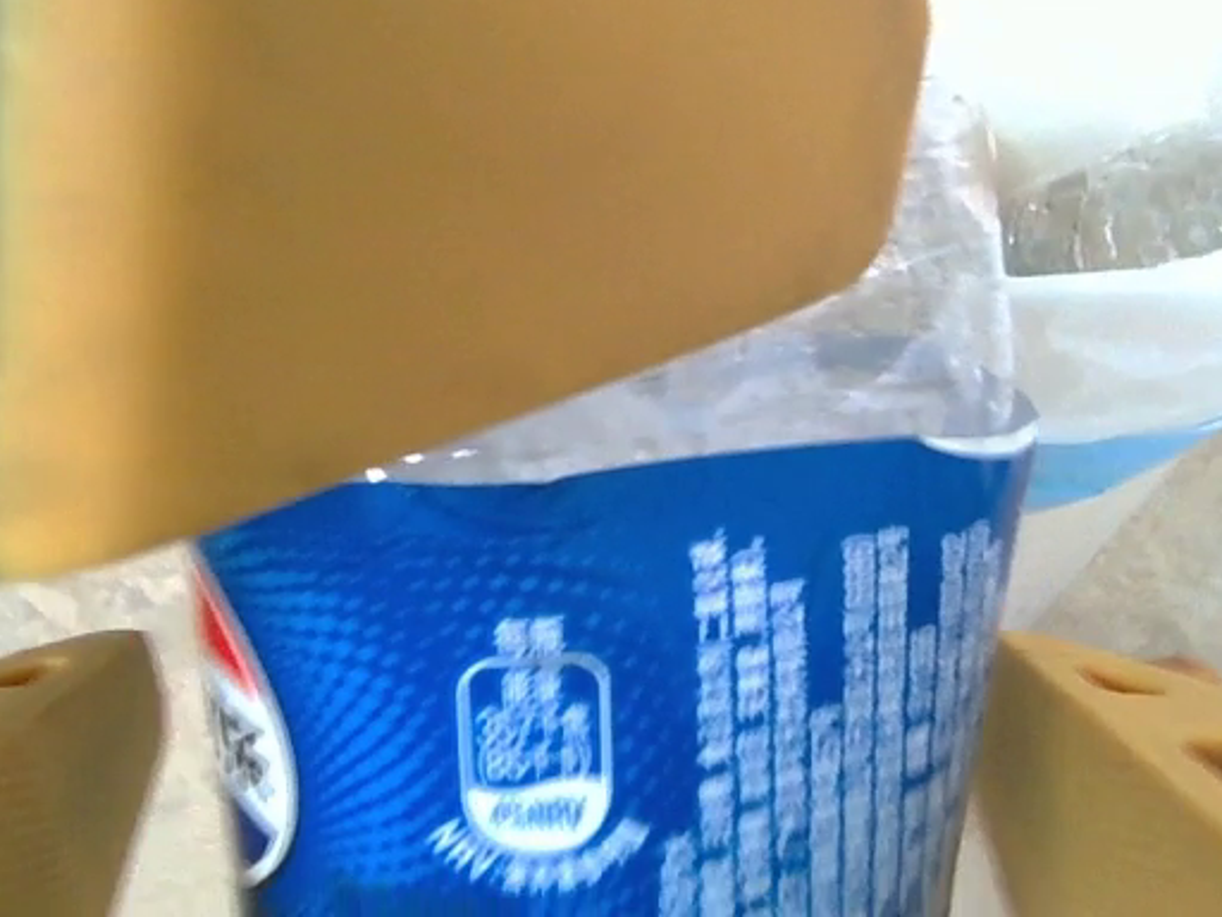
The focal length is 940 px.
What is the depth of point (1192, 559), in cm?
46.2
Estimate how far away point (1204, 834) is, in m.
0.06
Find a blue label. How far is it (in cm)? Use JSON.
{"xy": [676, 688], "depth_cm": 5.8}
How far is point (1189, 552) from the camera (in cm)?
46.4
